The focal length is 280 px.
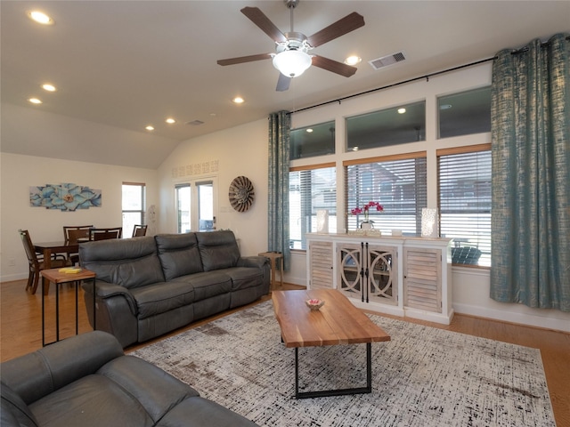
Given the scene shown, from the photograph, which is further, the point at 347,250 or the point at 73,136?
the point at 73,136

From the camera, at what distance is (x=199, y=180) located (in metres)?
6.66

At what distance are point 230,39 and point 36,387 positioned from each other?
122 inches

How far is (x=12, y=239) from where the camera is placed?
546 cm

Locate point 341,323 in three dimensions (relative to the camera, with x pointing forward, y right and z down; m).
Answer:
(2.07, 0.42, 0.81)

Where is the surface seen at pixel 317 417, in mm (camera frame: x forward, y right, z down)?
(1729, 200, 1258)

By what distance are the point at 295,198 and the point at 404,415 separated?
12.5 feet

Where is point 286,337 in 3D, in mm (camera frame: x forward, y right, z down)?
(1831, 9, 809)

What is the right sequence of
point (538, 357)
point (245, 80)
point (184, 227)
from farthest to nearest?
point (184, 227)
point (245, 80)
point (538, 357)

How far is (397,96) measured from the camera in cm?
396

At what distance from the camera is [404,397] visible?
1909 millimetres

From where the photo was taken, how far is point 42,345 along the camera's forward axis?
2.71 metres

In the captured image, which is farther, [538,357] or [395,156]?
[395,156]

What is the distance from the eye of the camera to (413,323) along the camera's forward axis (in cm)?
320

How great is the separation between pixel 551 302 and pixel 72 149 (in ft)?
27.1

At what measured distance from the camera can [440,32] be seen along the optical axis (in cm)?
281

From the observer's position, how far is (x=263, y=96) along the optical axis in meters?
4.36

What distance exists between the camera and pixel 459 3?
2.41 metres

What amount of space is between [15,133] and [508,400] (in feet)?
25.1

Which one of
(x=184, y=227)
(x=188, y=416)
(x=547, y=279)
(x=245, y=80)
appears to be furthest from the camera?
(x=184, y=227)

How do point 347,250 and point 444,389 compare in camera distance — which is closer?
point 444,389

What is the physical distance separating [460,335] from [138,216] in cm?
757

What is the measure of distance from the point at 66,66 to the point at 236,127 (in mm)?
2980
